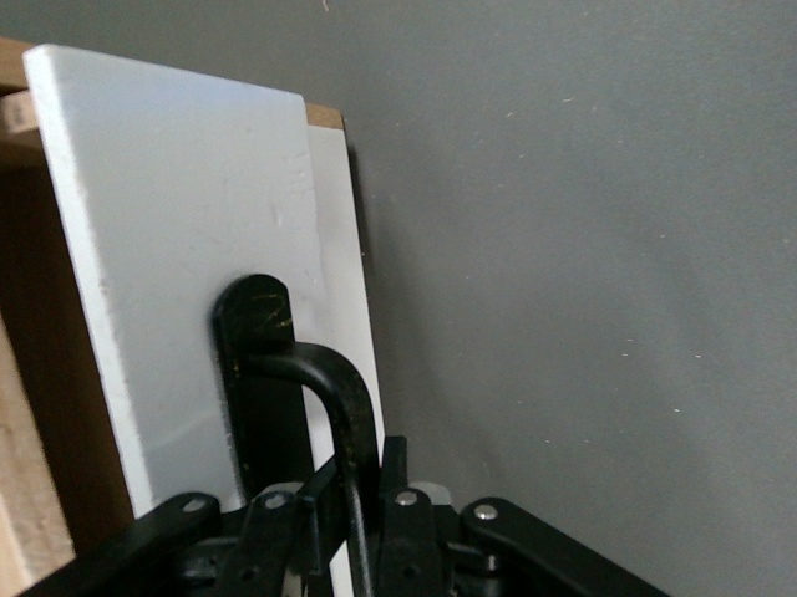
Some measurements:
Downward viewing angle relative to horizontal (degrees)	64
